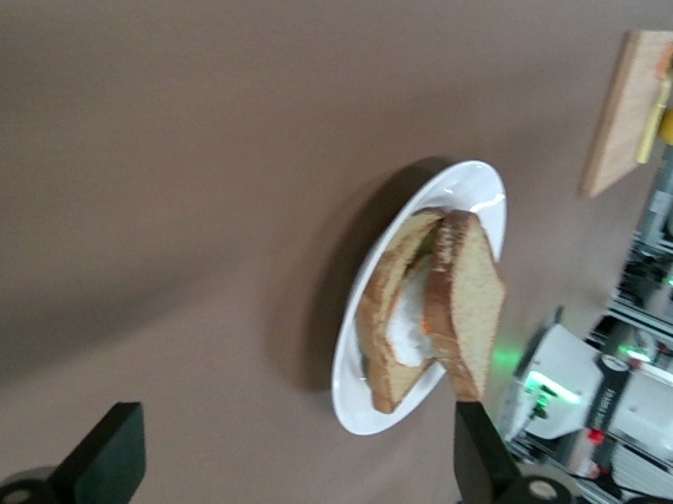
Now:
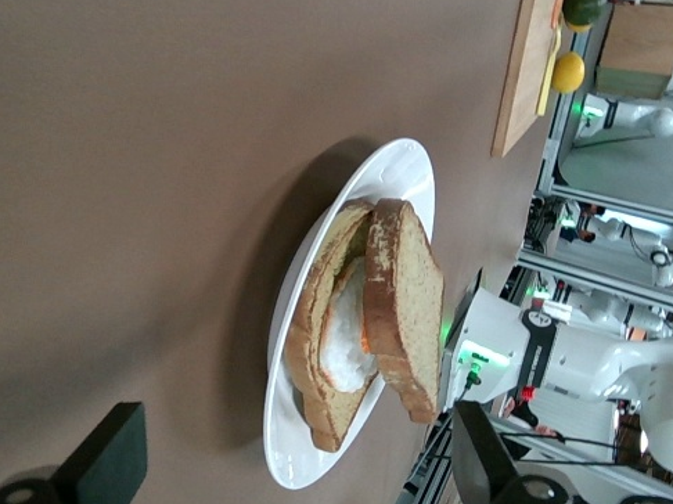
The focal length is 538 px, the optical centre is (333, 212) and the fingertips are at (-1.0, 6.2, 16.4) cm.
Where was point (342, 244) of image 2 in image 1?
[415, 239]
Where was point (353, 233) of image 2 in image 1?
[426, 233]
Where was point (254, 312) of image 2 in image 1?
[337, 281]
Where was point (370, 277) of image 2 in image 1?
[433, 268]
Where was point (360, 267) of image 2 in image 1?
[428, 262]
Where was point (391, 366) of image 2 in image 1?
[442, 344]
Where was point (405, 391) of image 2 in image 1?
[454, 372]
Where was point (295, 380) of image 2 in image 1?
[364, 346]
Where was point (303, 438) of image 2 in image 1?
[365, 398]
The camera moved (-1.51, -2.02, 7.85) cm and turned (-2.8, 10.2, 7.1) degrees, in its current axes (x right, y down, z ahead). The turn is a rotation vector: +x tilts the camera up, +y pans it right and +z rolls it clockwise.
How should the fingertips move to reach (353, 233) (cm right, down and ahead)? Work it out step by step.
In image 1: (426, 233)
Lens distortion: small
Corrected for the turn = (426, 233) rotated by (2.8, -10.2, -7.1) degrees = (330, 201)
Parallax in y = 201 − 233 = -32 px
Pixels from centre = 201 − 212 = -11 px
Depth = (focal length × move down − pixels from centre × move ahead) ÷ parallax = (538 × (-2.02) − (-11) × 7.85) ÷ (-32) = (-1086.76 − (-86.35)) ÷ (-32) = -1000.41 ÷ (-32) = 31.3 cm
Right of the camera = (x − centre x) × depth ÷ focal length = (353 − 333) × 31.3 ÷ 538 = 1.2 cm
Down from the camera = (y − centre y) × depth ÷ focal length = (233 − 212) × 31.3 ÷ 538 = 1.2 cm
Offset = (right, down, depth) − fingertips = (1.2, 1.2, 31.3) − (-1.0, 6.2, 16.4) = (2.2, -5.0, 14.9) cm
Is that point where the fingertips would close? no
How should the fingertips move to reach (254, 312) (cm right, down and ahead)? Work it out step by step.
In image 1: (337, 281)
Lens distortion: small
Corrected for the turn = (337, 281) rotated by (2.8, -10.2, -7.1) degrees = (248, 260)
Parallax in y = 260 − 312 = -52 px
Pixels from centre = 260 − 212 = 48 px
Depth = (focal length × move down − pixels from centre × move ahead) ÷ parallax = (538 × (-2.02) − 48 × 7.85) ÷ (-52) = (-1086.76 − 376.8) ÷ (-52) = -1463.56 ÷ (-52) = 28.1 cm
Right of the camera = (x − centre x) × depth ÷ focal length = (254 − 333) × 28.1 ÷ 538 = -4.1 cm
Down from the camera = (y − centre y) × depth ÷ focal length = (312 − 212) × 28.1 ÷ 538 = 5.2 cm
Offset = (right, down, depth) − fingertips = (-4.1, 5.2, 28.1) − (-1.0, 6.2, 16.4) = (-3.1, -1.0, 11.7) cm
Is that point where the fingertips would close? no
